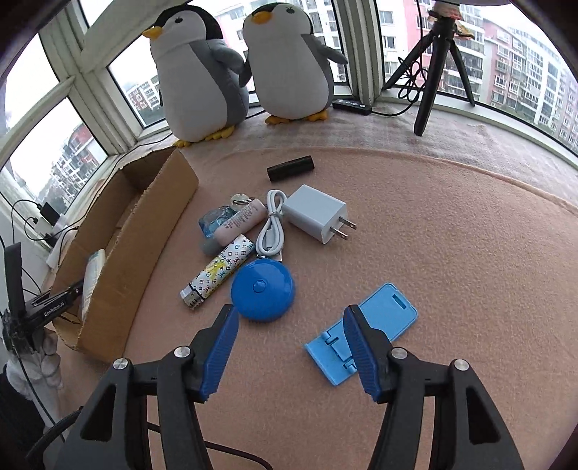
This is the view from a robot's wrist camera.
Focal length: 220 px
Question: Is pixel [283, 190] in excess of 10cm from the lens? Reply YES or NO.
Answer: YES.

Question: Is pixel [287, 115] in excess of 40cm from the lens? Reply YES or NO.
Answer: NO.

Question: Is pixel [377, 411] in excess of 5cm from the lens? Reply YES or NO.
Answer: YES.

